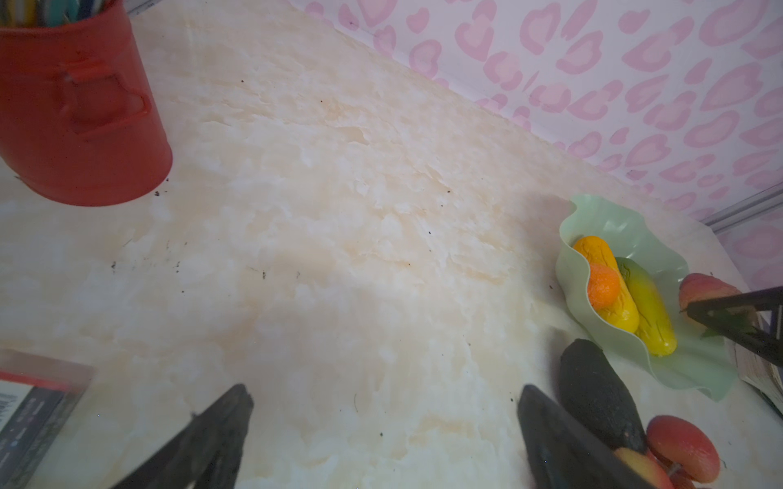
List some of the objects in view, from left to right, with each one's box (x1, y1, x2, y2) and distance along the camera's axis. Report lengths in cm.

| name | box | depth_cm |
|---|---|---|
| light green bowl | [556, 195, 737, 401] | 28.9 |
| dark green avocado | [558, 339, 647, 454] | 22.3 |
| yellow fruit | [573, 236, 639, 333] | 29.7 |
| small orange | [588, 263, 622, 310] | 29.2 |
| yellow fruit | [617, 258, 677, 356] | 29.9 |
| red apple | [647, 416, 721, 482] | 18.7 |

